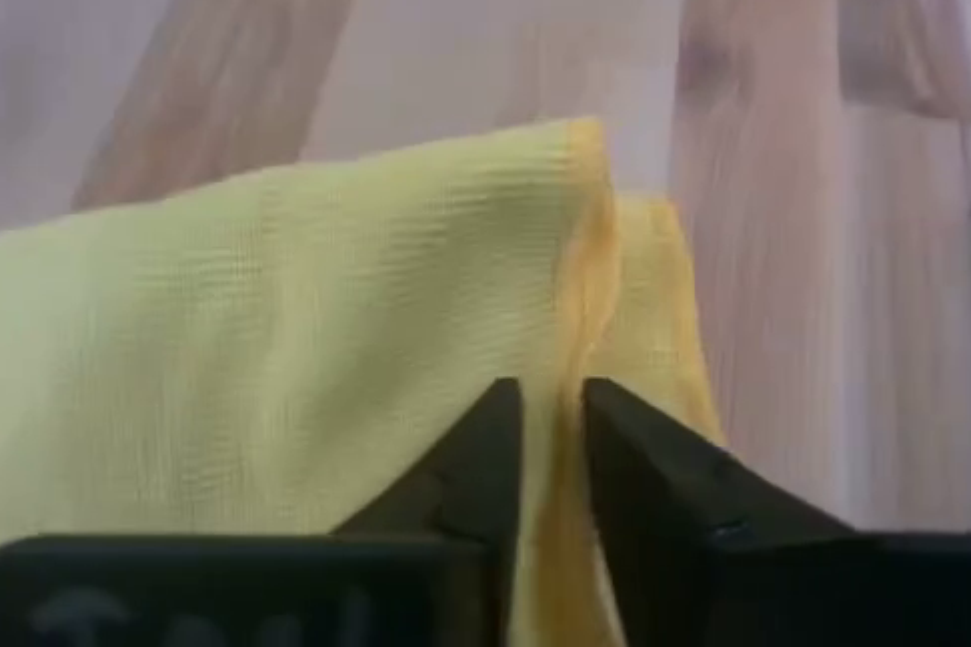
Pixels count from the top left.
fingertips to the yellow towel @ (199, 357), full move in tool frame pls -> Left 0.062 meters, up 0.003 meters, forward 0.009 meters
